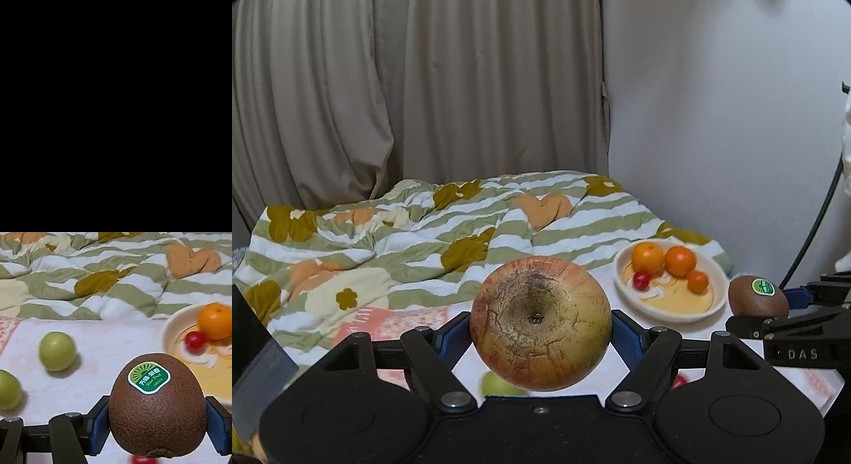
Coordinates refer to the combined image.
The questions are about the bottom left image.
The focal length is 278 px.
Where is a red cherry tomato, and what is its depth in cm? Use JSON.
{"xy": [195, 340], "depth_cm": 38.7}
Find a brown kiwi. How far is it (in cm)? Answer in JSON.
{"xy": [157, 404], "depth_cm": 11.4}
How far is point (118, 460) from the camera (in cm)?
28.0
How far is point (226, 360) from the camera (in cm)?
38.7
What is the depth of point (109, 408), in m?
0.123
